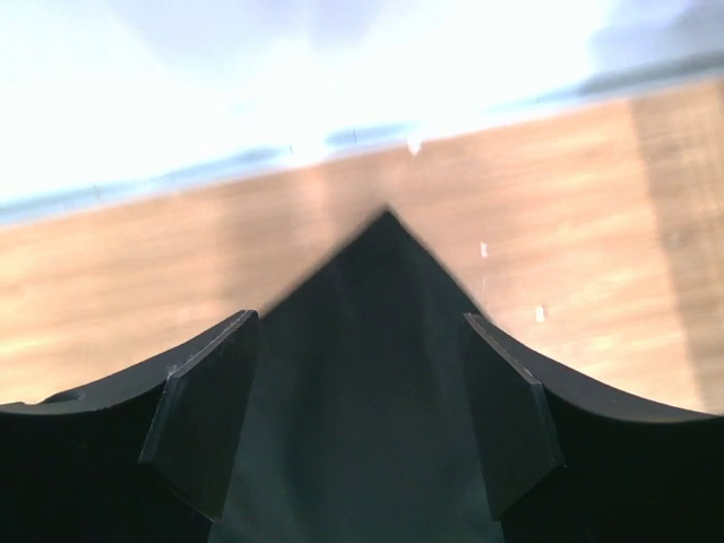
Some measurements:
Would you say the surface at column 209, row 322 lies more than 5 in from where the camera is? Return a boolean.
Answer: true
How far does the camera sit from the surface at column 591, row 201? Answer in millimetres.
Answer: I'd say 196 mm.
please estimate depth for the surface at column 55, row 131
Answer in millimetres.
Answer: Roughly 212 mm.
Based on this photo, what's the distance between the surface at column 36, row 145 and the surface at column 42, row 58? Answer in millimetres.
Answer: ~42 mm
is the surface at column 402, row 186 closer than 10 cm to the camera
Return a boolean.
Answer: false
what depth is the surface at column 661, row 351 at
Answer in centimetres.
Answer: 19.0 cm, roughly.
